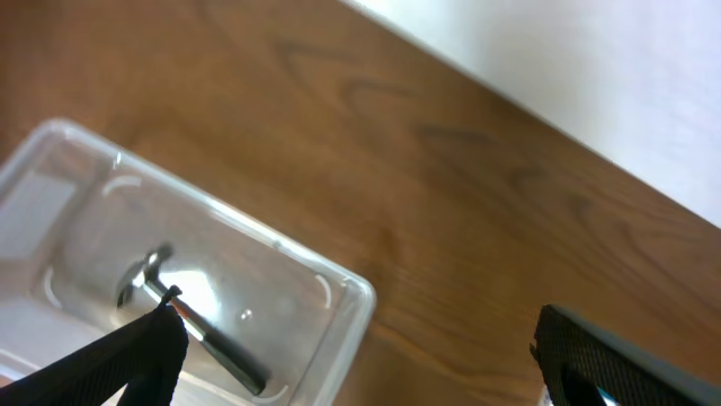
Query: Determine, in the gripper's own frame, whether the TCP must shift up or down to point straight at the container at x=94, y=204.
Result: down
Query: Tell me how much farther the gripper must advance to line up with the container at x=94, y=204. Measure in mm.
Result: 276
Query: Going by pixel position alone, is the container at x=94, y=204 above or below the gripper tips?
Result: above
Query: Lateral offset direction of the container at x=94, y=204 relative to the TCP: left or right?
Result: left
